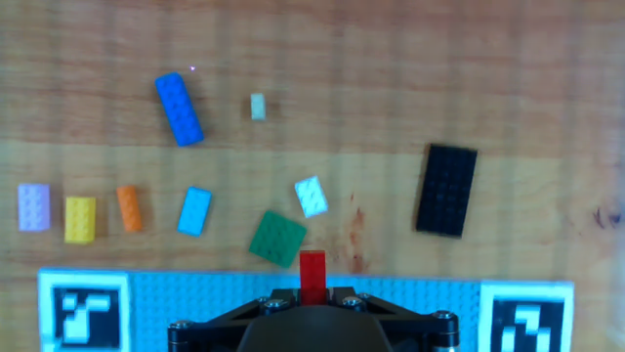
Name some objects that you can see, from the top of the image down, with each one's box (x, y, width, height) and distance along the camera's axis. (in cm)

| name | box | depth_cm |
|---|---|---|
| dark blue lego brick | [155, 72, 49, 75] | 30.5 |
| white lego brick | [251, 93, 15, 27] | 30.4 |
| black lego brick | [416, 144, 62, 94] | 30.8 |
| white lego brick | [295, 176, 33, 42] | 31.1 |
| purple lego brick | [19, 184, 32, 48] | 31.4 |
| orange lego brick | [117, 186, 26, 46] | 31.0 |
| light blue lego brick | [178, 187, 34, 50] | 31.4 |
| yellow lego brick | [64, 198, 32, 46] | 31.1 |
| green lego brick | [249, 211, 58, 57] | 31.5 |
| blue lego baseplate | [39, 269, 534, 83] | 32.2 |
| black and white marker | [38, 270, 93, 82] | 32.3 |
| black and white marker | [479, 282, 95, 70] | 31.4 |

